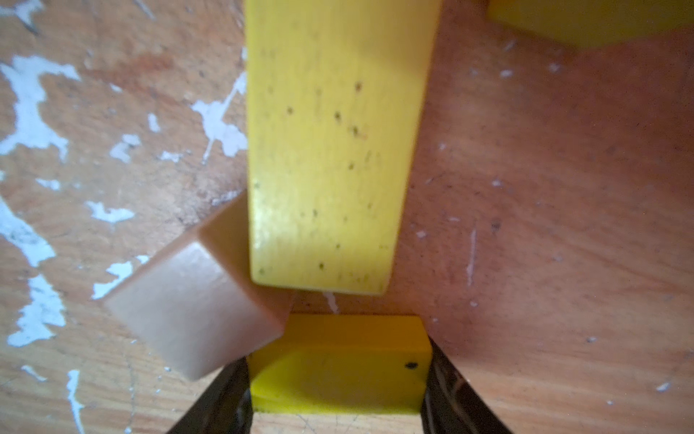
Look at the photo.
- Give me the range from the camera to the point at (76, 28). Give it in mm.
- 62 mm
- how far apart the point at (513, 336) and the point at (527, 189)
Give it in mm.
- 56 mm
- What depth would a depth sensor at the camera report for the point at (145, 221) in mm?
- 80 mm
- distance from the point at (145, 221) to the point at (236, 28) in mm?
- 62 mm
